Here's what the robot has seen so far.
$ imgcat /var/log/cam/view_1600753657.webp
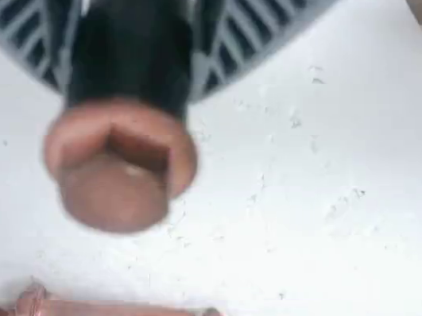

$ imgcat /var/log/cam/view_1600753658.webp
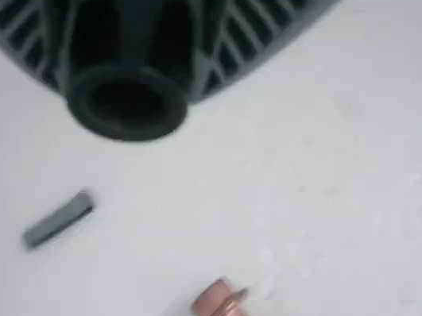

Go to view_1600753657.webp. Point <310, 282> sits 22 cm from the camera.
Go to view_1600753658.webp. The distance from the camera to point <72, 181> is 24 cm.
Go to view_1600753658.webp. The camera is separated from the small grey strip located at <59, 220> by 25 cm.
